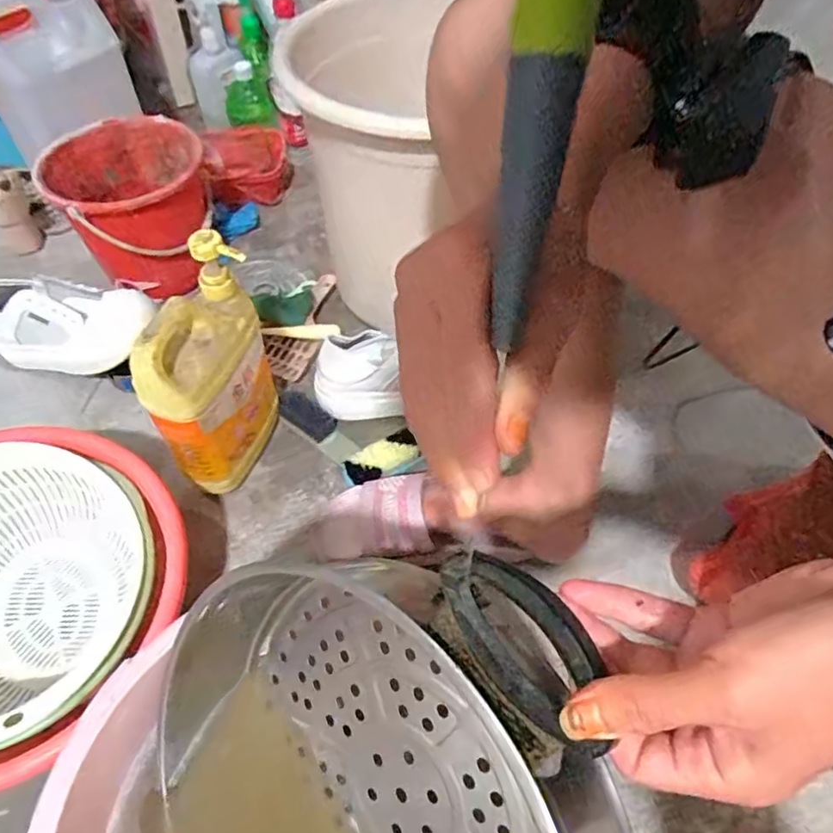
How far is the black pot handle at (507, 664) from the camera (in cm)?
24.5
